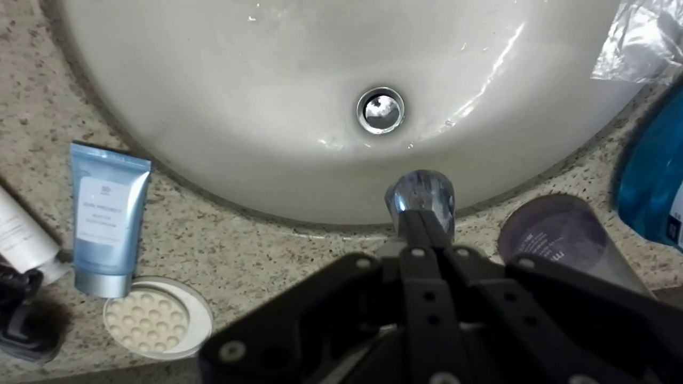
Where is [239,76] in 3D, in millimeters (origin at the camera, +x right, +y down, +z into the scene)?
(-79, -88, 296)

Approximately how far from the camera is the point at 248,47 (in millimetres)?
282

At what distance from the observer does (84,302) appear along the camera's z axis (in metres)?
0.342

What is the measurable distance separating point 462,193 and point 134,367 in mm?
350

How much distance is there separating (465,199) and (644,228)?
122mm

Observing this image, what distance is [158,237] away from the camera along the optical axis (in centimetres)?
31.2

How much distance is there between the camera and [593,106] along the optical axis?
29.0cm

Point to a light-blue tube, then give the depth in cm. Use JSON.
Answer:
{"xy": [109, 219], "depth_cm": 28.4}

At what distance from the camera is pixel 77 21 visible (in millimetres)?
251

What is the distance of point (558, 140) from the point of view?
0.304 meters

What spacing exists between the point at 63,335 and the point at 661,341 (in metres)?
0.439

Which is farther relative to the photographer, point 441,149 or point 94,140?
point 441,149

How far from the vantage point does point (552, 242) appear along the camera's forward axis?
0.282 metres

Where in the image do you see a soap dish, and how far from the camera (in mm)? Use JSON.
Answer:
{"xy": [199, 319], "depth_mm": 350}

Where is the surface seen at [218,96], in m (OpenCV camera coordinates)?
(-0.098, -0.074, 0.303)

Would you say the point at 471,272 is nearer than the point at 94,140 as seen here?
Yes

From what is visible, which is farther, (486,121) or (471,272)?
(486,121)

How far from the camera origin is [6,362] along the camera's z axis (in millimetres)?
375

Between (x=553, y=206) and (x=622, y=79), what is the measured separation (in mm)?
100
